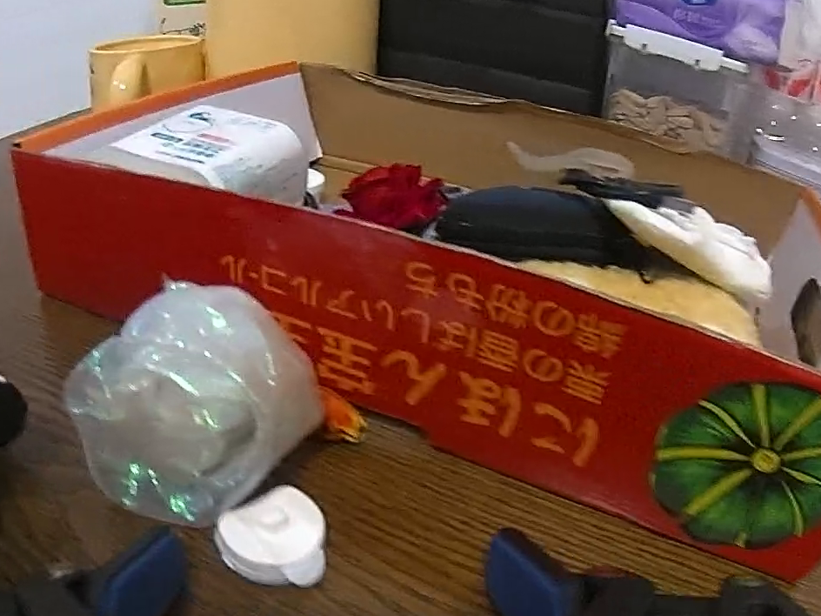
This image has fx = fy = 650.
(1) If the white lid were nudged toward the picture's centre line, which way would it travel, left or right?
Solution: right
(2) If a hand at the photo's centre reaches for the white lid, does it go left or right?
Solution: left
